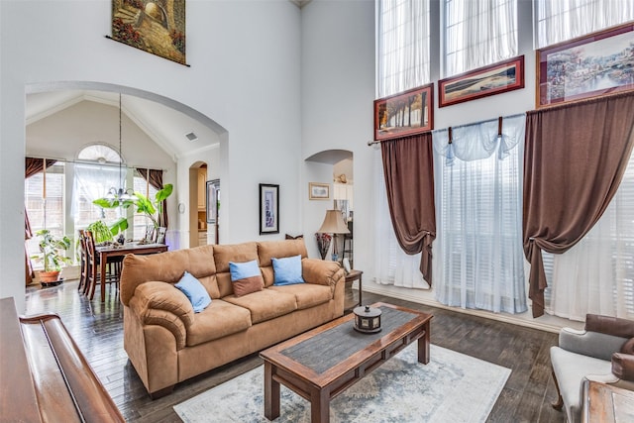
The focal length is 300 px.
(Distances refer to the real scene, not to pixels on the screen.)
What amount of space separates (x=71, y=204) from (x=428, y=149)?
7471 millimetres

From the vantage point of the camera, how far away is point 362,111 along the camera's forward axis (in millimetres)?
5238

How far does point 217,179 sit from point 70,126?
3.34m

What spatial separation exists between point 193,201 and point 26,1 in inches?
202

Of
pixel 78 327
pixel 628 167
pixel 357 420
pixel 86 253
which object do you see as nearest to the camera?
pixel 357 420

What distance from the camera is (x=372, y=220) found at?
5.11 metres

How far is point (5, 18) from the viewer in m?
3.17

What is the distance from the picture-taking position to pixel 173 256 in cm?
301

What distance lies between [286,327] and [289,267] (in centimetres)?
82

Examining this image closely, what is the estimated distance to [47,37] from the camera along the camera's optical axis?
134 inches

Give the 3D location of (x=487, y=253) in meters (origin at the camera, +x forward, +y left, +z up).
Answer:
(3.91, -2.20, -0.54)

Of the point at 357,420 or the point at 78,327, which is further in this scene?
the point at 78,327

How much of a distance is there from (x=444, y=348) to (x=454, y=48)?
3905mm

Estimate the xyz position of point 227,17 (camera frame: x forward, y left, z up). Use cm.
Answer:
(503, 149, 322)

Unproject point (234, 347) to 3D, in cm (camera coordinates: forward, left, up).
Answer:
(270, 74, -121)

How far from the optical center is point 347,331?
7.81 ft

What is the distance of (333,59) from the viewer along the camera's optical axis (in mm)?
5656

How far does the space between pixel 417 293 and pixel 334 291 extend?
1663mm

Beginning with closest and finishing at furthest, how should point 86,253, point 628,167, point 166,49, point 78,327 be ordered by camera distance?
point 628,167
point 78,327
point 166,49
point 86,253

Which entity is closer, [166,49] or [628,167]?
[628,167]

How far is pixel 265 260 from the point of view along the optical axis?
12.5 ft

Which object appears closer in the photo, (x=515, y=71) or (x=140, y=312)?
(x=140, y=312)

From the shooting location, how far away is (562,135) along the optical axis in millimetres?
3311
